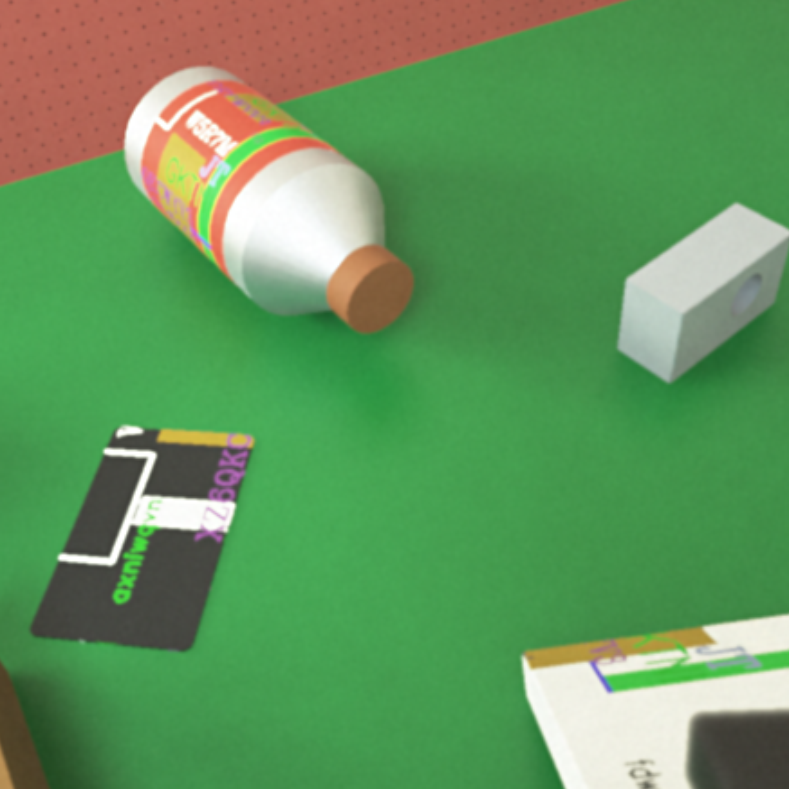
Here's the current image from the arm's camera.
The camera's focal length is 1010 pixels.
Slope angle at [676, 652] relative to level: 41 deg
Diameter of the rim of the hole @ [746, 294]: 1.8 cm
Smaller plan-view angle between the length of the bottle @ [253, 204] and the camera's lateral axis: 53 deg
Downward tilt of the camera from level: 48 deg
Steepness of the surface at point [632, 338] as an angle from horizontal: 90 deg
